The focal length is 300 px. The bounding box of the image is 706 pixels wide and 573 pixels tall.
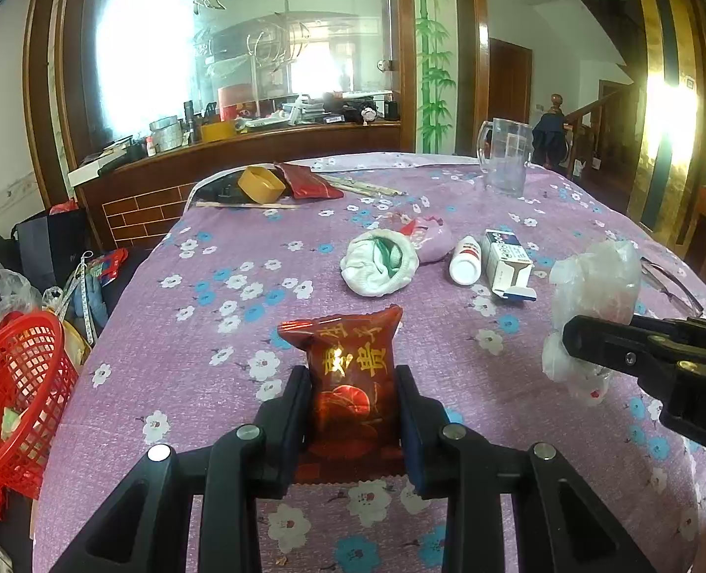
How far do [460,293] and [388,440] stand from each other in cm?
20.2

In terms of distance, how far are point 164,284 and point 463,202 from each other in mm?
452

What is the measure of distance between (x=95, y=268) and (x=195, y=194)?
2.074ft

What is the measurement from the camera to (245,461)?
0.065 meters

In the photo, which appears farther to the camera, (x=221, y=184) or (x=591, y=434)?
(x=221, y=184)

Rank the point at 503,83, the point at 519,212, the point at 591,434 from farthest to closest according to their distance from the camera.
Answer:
1. the point at 503,83
2. the point at 519,212
3. the point at 591,434

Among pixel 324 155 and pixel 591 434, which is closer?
pixel 591 434

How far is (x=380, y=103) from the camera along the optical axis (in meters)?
0.824

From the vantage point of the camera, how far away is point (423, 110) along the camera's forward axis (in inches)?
36.34

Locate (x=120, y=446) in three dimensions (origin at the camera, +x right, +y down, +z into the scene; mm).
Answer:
(-157, 106, 137)

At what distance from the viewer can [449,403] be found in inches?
6.91

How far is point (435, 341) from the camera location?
220mm

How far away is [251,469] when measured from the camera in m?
0.065

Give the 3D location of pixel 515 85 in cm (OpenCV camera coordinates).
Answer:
(252.9, -317.1, 345.5)

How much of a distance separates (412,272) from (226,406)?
18.3 cm

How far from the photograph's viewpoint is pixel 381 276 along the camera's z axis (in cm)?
25.3

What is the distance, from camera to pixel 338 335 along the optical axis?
0.353 ft

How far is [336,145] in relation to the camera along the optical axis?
801 millimetres

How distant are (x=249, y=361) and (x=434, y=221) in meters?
0.228

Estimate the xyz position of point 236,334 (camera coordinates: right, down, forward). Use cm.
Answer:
(-9.4, 3.8, 23.1)

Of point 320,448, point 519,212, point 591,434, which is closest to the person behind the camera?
point 320,448

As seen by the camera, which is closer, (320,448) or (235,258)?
(320,448)

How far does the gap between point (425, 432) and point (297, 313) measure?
0.611 ft
